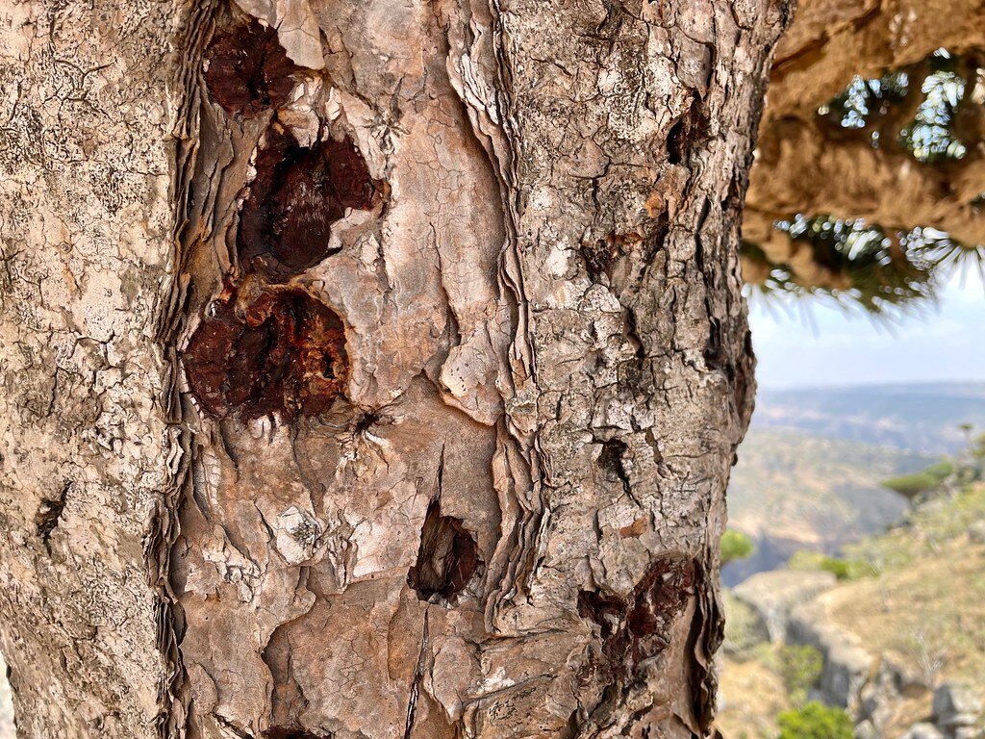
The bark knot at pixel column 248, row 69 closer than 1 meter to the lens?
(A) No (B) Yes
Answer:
(B) Yes
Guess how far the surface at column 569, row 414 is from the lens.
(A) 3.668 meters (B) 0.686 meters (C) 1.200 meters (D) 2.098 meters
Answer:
(B) 0.686 meters
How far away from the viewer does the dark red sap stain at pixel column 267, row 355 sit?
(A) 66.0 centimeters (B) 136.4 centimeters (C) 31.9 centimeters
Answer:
(A) 66.0 centimeters
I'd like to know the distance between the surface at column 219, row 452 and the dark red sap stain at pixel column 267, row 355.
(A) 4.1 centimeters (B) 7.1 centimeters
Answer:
(B) 7.1 centimeters
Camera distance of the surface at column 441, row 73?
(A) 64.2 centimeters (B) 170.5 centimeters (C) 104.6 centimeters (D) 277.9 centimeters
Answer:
(A) 64.2 centimeters
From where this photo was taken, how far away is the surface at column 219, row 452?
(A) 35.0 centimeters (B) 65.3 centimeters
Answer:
(B) 65.3 centimeters
